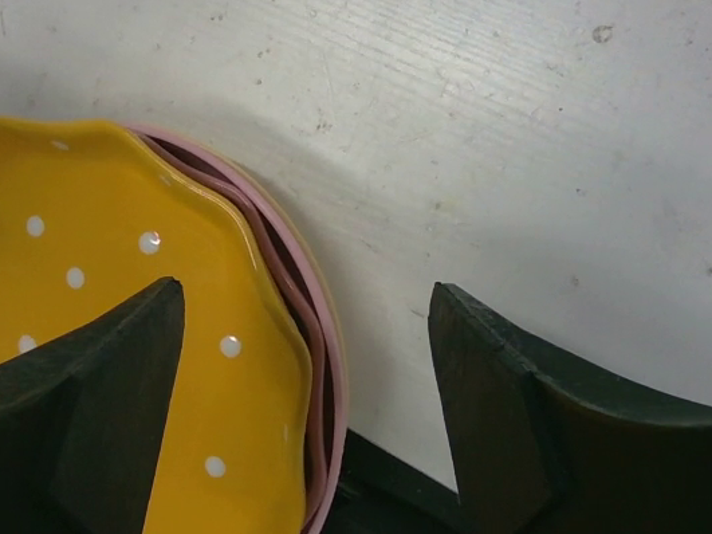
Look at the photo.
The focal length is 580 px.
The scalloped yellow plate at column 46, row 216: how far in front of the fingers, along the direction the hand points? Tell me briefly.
I'd say 5.4 cm.
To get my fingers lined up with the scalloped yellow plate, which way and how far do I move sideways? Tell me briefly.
Probably 9.5 cm left.
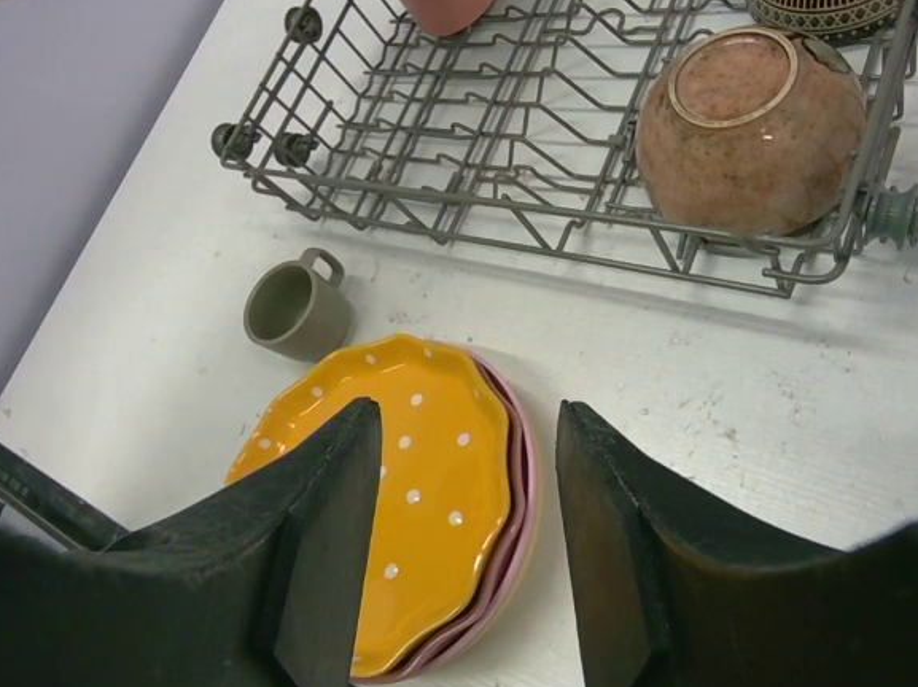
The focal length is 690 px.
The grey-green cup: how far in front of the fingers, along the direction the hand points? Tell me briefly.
I'd say 25.6 cm.
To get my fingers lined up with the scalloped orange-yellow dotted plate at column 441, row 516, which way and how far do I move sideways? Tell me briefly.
Probably 1.7 cm left.
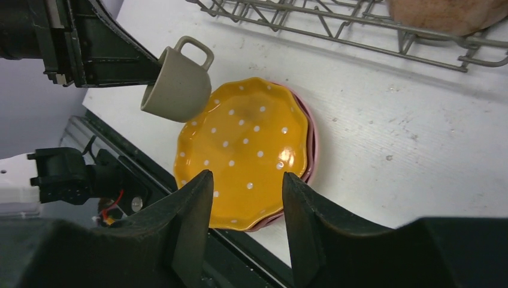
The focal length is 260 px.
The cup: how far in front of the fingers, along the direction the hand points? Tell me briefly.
I'd say 10.6 cm.
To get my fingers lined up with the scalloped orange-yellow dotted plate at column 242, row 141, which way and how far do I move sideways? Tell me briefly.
Probably 1.0 cm left.
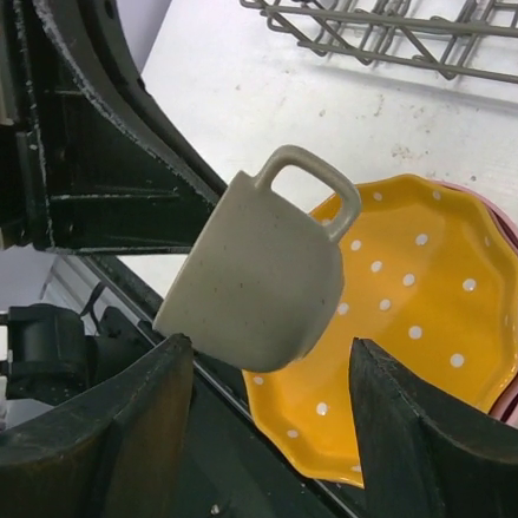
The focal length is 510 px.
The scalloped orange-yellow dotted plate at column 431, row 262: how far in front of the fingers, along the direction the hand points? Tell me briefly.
I'd say 12.9 cm.
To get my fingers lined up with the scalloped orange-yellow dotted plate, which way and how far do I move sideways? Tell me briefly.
Probably 9.6 cm right.
